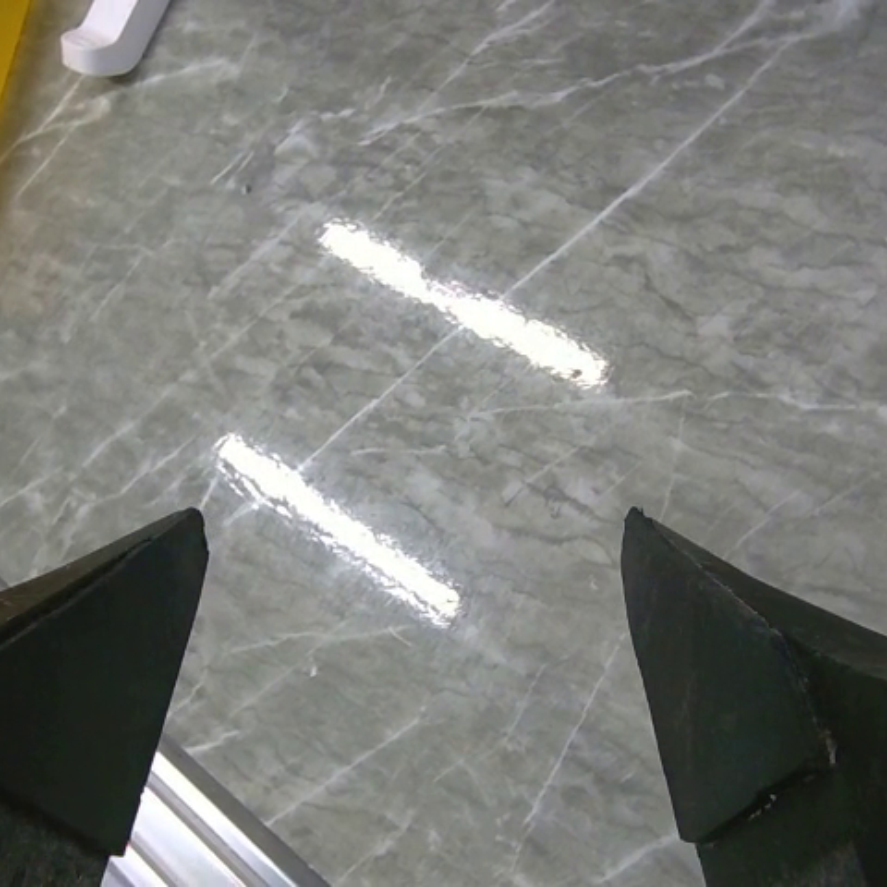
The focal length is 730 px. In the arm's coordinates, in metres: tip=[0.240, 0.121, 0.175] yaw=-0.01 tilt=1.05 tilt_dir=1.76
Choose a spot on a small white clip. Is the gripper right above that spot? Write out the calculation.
Small white clip: pixel (111, 41)
Spot straight below the gripper: (563, 536)
Error right in the picture: about -0.236 m
Error up in the picture: about 0.272 m
Picture right, in the arm's axes = (cos(yaw), sin(yaw)) = (cos(-0.01), sin(-0.01)) = (1.000, -0.010)
Picture up, in the arm's axes = (-sin(yaw), cos(yaw)) = (0.010, 1.000)
Move = error right * picture right + error up * picture up = -0.236 * (1.000, -0.010) + 0.272 * (0.010, 1.000) = (-0.233, 0.274) m
Goal = tip + move = (0.240, 0.121) + (-0.233, 0.274) = (0.007, 0.395) m
Length of the move = sqrt((-0.233)^2 + 0.274^2) = 0.360 m
Lined up (within 0.02 m)? 0.360 >= 0.02, so no
